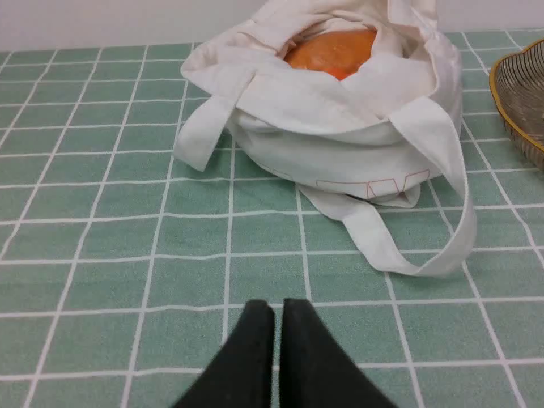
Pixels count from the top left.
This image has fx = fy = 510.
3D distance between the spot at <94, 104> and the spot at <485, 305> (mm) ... 354
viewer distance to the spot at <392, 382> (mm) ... 249
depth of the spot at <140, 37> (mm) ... 541
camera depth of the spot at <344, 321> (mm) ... 275
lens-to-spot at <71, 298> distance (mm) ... 291
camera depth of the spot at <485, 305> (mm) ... 282
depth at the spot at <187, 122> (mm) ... 329
